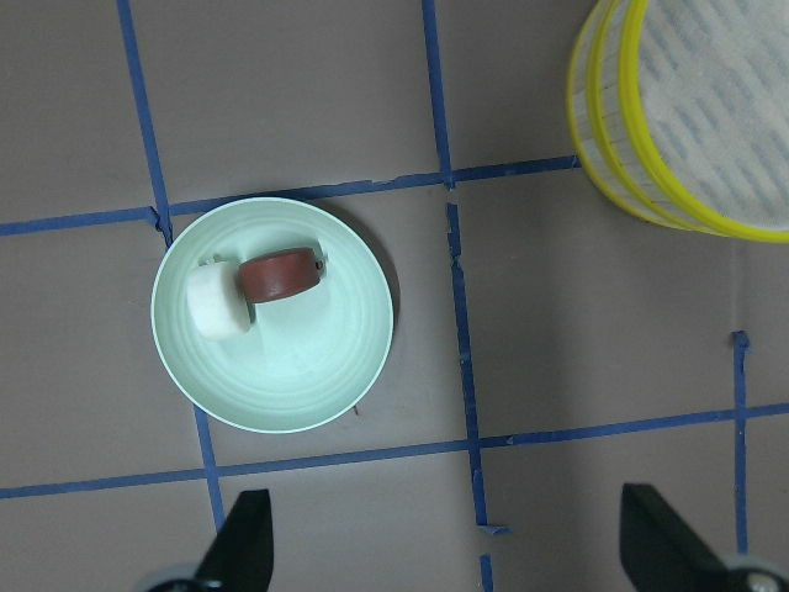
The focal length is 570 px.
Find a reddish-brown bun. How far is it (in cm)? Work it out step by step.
Position in the image: (279, 274)
Opposite edges: (242, 284), (321, 264)
Apparent size = sqrt((321 - 242)**2 + (284 - 264)**2) = 81 px
Physical size ~ 6.6 cm
Depth = focal length * physical size / apparent size = 570 * 6.6 / 81 = 46.4 cm
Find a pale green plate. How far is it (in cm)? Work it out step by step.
Position in the image: (301, 376)
Opposite edges: (151, 315), (393, 315)
Apparent size = 393 - 151 = 242 px
Physical size ~ 20.1 cm
Depth = focal length * physical size / apparent size = 570 * 20.1 / 242 = 47.3 cm
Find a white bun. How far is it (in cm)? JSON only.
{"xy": [217, 302], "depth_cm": 45.4}
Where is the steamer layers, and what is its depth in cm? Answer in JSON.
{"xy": [613, 148], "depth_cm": 39.3}
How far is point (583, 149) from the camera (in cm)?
45.5
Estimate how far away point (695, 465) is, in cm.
52.4
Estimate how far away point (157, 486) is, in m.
0.53
